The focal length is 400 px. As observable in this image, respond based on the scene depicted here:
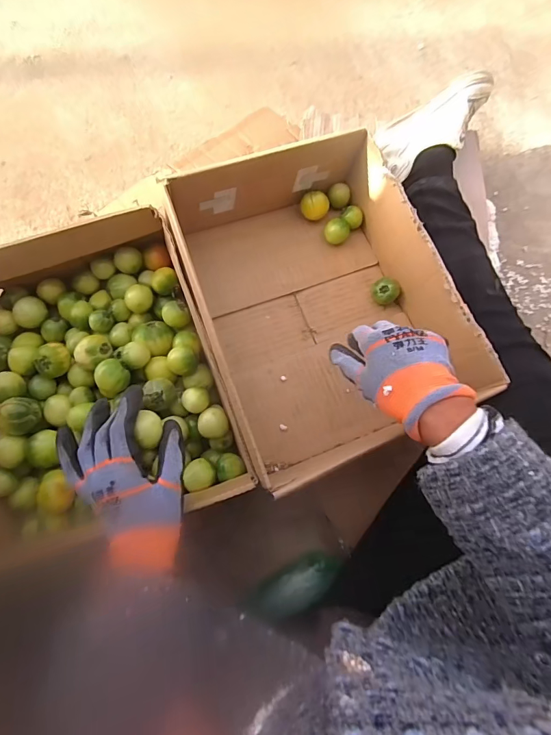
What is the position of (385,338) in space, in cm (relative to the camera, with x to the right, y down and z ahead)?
(9.8, -2.8, 36.9)

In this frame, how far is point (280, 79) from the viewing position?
0.776 m

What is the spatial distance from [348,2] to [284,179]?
2.212 ft

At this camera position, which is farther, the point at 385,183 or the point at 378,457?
the point at 378,457

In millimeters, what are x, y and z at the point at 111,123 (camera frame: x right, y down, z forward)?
(-317, -469, 717)

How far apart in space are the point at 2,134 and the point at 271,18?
63.4 cm

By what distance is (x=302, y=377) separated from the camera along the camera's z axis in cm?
51.7

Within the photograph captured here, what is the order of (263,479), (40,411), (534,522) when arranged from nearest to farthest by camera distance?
1. (534,522)
2. (263,479)
3. (40,411)

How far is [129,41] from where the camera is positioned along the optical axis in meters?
0.779

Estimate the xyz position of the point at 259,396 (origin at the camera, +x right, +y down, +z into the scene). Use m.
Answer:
(-0.022, 0.034, 0.502)

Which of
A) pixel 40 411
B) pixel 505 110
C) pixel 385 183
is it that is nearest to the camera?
pixel 40 411

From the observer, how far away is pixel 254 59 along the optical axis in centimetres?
79.3

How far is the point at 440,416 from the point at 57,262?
47.5cm

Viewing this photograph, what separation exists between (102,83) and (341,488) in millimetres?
864

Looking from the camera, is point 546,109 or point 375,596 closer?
point 375,596

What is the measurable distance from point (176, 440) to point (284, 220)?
352 mm

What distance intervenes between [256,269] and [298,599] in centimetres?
40.6

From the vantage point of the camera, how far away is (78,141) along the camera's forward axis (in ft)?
2.304

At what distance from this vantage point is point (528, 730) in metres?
0.172

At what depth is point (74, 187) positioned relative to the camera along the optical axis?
26.23 inches

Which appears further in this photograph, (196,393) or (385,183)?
(385,183)

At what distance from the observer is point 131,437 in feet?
1.129

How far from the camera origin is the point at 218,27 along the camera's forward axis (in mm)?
830
